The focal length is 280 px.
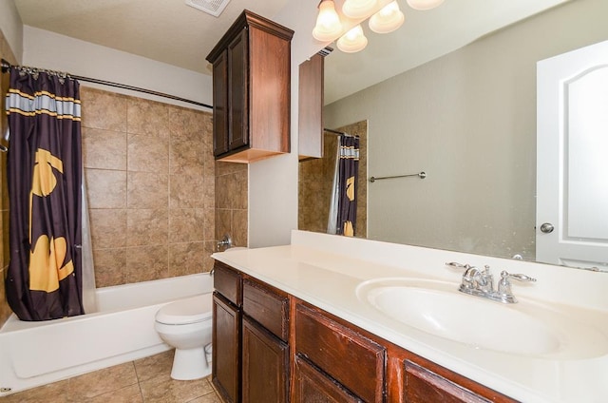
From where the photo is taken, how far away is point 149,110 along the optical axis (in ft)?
8.65

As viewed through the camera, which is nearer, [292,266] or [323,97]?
[292,266]

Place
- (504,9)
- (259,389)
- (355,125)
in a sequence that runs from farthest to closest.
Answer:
(355,125), (259,389), (504,9)

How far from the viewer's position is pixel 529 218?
2.87 ft

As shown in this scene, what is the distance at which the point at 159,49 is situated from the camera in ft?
8.07

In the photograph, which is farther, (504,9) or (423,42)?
(423,42)

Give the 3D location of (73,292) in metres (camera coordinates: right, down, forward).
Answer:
(-1.63, 0.64, 1.96)

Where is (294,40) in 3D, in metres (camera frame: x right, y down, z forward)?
(-0.07, -1.08, 1.85)

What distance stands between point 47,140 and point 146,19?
1112mm

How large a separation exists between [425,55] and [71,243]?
2.49m

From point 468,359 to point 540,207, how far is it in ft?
2.02

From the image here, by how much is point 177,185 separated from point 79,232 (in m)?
0.94

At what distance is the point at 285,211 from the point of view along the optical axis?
6.35ft

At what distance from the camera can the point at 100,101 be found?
240 cm

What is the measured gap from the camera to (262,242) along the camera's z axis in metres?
2.16

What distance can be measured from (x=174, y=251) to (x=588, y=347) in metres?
2.91

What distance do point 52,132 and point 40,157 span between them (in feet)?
0.63

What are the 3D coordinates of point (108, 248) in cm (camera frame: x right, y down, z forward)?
(-172, 42, 244)

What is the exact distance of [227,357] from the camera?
140 cm

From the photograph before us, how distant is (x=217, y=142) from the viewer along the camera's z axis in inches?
84.3

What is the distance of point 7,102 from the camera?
5.85ft

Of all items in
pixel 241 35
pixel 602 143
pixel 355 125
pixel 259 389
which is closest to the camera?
pixel 602 143

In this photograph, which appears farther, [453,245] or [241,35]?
[241,35]
